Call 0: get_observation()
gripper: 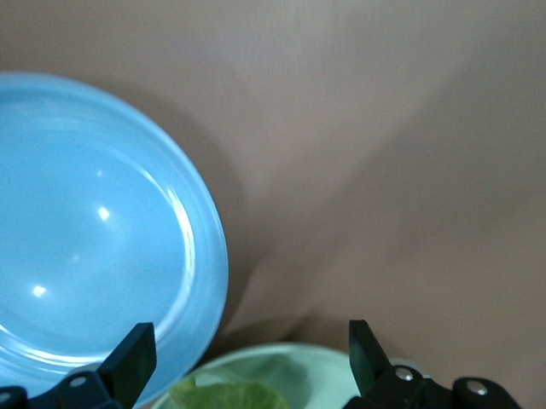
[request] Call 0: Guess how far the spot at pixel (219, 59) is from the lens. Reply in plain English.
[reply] I'd say 0.186 meters.
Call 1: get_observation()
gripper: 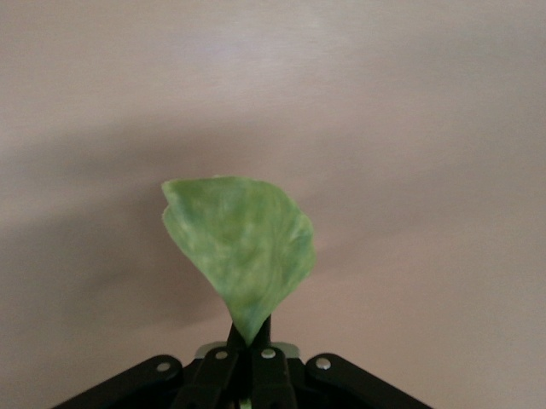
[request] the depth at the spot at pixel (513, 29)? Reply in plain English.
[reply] 0.214 meters or so.
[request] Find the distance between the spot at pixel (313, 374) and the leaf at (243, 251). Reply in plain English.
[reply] ~0.059 meters
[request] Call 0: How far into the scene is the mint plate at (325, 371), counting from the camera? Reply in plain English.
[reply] The camera is 0.219 meters from the mint plate at (325, 371).
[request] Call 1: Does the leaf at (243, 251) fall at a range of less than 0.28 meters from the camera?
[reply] Yes
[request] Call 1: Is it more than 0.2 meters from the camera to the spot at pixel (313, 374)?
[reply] No
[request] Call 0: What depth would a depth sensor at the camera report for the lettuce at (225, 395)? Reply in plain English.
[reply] I'd say 0.201 meters.
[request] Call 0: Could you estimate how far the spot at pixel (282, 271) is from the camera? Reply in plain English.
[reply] The depth is 0.210 meters.
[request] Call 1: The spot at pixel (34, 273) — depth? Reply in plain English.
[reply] The camera is 0.213 meters from the spot at pixel (34, 273).
